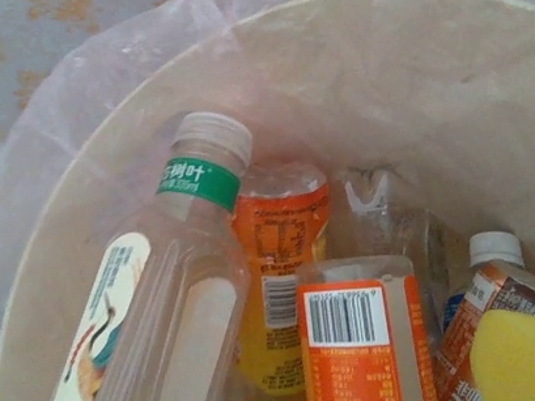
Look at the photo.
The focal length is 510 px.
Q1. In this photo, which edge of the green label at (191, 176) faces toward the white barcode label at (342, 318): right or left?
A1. right

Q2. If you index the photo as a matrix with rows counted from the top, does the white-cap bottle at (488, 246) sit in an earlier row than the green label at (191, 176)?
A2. no

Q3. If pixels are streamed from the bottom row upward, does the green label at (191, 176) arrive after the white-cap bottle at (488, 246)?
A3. yes

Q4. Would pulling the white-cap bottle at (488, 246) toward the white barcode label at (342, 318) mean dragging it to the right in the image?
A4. no

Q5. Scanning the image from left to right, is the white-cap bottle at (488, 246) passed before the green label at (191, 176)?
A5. no

